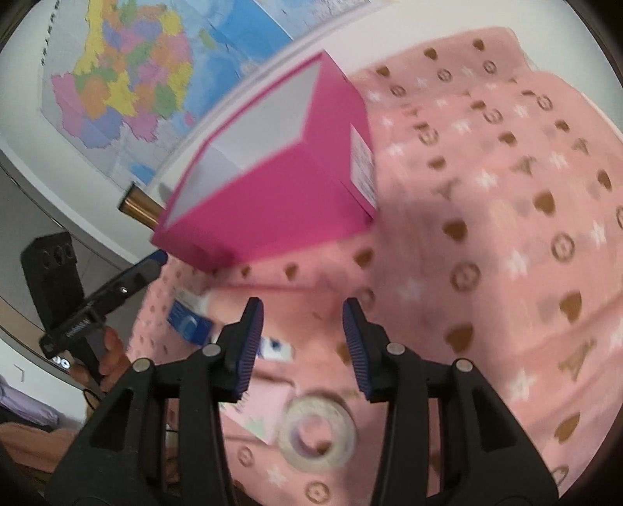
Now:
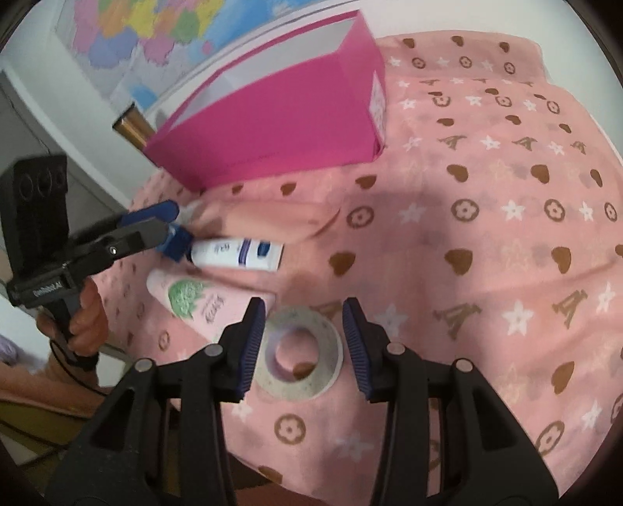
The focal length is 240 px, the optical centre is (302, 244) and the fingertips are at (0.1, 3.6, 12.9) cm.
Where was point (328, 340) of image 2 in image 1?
[342, 426]
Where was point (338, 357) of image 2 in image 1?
[353, 438]
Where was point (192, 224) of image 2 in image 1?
[211, 313]
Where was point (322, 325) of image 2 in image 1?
[337, 413]
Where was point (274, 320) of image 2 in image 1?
[295, 408]
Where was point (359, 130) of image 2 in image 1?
[345, 204]
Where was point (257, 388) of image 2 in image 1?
[287, 462]
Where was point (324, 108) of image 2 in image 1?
[305, 195]
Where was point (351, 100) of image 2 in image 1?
[328, 181]
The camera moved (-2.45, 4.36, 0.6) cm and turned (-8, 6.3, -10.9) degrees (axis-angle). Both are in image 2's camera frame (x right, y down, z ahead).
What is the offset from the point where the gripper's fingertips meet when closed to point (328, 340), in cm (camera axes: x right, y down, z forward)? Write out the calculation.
Match in image 1: (342, 426)
Lens distortion: large, but it has little effect on this depth
Corrected for the turn = (342, 426) rotated by (8, -6.3, 10.9) degrees = (284, 379)
Parallax in x = 284 - 328 = -44 px
Pixels from centre = 284 - 302 = -18 px
Depth = (focal length * move right - pixels from centre * move ahead) / parallax = (240 * (-2.45) - (-18) * 0.6) / (-44) = (-588 - (-10.8)) / (-44) = -577.2 / (-44) = 13.1 cm
Right of the camera ~ 1.5 cm
Down from the camera ~ 5.6 cm
From the fingertips = (right, down, depth) - fingertips = (1.5, 5.6, 13.1) - (0.1, 3.6, 12.9) = (1.4, 2.0, 0.2) cm
Between the fingers? no
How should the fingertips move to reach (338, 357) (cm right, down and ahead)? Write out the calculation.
Match in image 1: (353, 438)
Lens distortion: large, but it has little effect on this depth
Corrected for the turn = (353, 438) rotated by (8, -6.3, 10.9) degrees = (292, 390)
Parallax in x = 292 - 338 = -46 px
Pixels from centre = 292 - 302 = -10 px
Depth = (focal length * move right - pixels from centre * move ahead) / parallax = (240 * (-2.45) - (-10) * 0.6) / (-46) = (-588 - (-6)) / (-46) = -582 / (-46) = 12.7 cm
Right of the camera ~ 2.1 cm
Down from the camera ~ 6.6 cm
From the fingertips = (right, down, depth) - fingertips = (2.1, 6.6, 12.7) - (0.1, 3.6, 12.9) = (2.0, 3.0, -0.2) cm
Between the fingers? no
